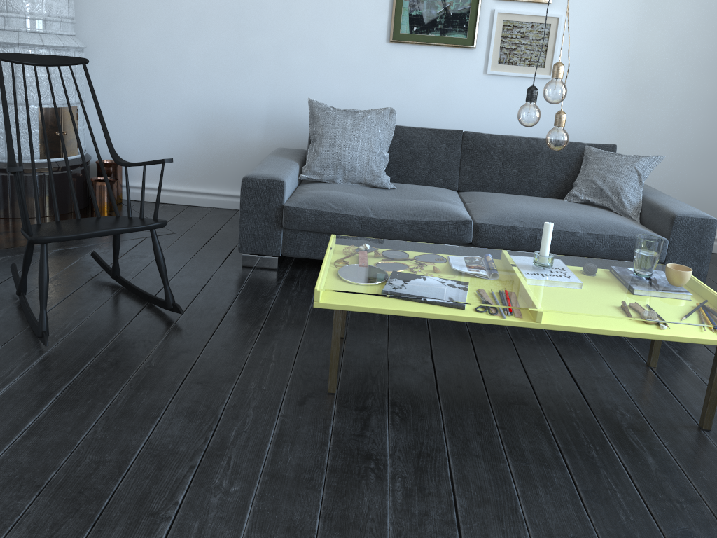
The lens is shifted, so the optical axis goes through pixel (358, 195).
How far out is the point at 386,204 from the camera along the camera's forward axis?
3215 mm

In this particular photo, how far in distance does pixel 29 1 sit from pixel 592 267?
388 inches

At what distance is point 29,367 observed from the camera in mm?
2084

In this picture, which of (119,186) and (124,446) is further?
(119,186)

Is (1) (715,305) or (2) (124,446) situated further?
(1) (715,305)

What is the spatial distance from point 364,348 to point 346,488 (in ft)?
2.66

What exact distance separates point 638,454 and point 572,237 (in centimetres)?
131

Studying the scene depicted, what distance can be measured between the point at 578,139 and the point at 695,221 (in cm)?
121

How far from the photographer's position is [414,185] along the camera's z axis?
3.71 m

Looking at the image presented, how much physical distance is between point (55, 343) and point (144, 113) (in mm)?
2258

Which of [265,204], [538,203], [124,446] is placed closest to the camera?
[124,446]

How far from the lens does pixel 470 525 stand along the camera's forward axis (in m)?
1.54

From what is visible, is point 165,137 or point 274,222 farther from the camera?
point 165,137

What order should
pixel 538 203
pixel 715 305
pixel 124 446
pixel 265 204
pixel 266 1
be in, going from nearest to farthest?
pixel 124 446
pixel 265 204
pixel 538 203
pixel 266 1
pixel 715 305

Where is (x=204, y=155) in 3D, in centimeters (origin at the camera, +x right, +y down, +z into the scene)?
(-106, -28, 424)

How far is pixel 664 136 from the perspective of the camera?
13.4 ft

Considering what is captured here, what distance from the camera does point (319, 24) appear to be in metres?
4.02

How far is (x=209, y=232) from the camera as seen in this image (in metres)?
3.74

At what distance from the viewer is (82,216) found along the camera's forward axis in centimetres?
384

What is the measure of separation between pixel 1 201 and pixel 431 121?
2.69 metres

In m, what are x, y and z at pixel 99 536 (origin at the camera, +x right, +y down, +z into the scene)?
(-0.59, 0.78, 1.40)

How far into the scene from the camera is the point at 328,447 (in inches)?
70.4

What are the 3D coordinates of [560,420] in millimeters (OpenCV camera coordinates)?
(666, 742, 2033)
